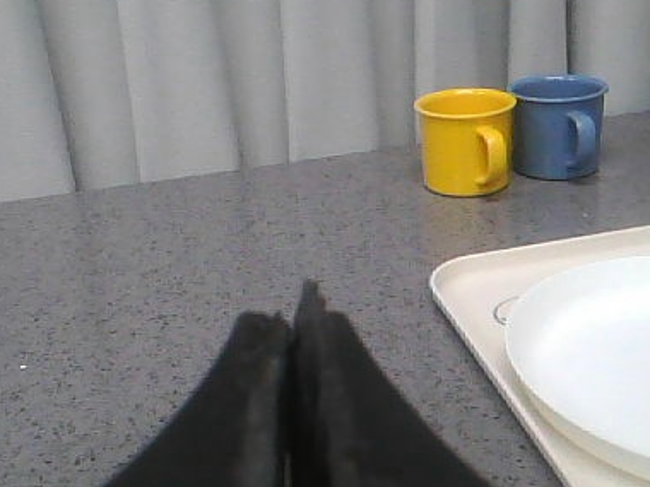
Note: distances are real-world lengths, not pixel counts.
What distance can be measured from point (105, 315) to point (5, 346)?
2.39 inches

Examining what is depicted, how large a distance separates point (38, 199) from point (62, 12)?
165 millimetres

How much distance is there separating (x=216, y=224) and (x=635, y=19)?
44.5 centimetres

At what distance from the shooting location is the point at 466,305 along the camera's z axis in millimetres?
507

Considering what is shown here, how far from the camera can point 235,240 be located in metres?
0.63

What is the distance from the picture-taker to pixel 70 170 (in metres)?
0.74

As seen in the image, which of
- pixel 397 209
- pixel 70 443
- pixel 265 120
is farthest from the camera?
pixel 265 120

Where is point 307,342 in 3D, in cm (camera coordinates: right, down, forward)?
(-0.2, 1.3, 11.4)

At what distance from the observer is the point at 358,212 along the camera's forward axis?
657 millimetres

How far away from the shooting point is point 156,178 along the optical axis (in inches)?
29.76

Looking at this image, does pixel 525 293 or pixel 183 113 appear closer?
pixel 525 293

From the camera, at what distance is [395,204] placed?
666 mm

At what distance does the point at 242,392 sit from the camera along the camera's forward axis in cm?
9.4

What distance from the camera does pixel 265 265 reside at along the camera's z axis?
58.3cm

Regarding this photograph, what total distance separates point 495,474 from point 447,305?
0.429 ft

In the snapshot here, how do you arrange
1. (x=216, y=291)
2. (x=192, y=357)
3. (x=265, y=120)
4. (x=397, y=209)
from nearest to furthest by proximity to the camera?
(x=192, y=357), (x=216, y=291), (x=397, y=209), (x=265, y=120)

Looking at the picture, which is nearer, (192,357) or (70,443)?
(70,443)

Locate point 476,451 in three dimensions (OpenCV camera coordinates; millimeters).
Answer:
(68, 93, 388)

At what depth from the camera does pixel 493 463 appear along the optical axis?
38.1 cm

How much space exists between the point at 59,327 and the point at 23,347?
0.03 meters

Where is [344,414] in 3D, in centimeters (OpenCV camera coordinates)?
(0.2, 1.8, 9.0)

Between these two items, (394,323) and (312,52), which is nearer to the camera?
(394,323)

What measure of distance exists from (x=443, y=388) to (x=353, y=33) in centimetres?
40.7
